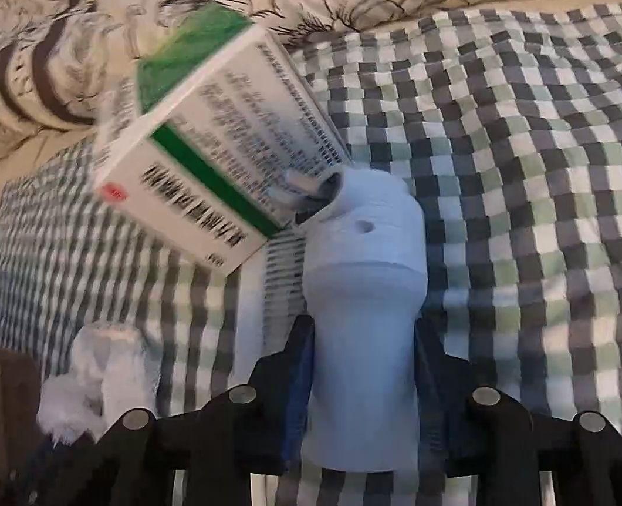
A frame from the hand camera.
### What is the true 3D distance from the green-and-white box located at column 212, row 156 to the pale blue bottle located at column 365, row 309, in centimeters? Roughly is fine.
7cm

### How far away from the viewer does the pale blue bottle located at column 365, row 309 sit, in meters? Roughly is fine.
0.10m

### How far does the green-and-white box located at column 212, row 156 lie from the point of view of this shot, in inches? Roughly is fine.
5in

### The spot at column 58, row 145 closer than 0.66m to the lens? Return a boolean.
true

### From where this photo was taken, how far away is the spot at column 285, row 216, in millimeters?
156mm

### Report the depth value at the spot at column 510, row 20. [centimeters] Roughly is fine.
15cm

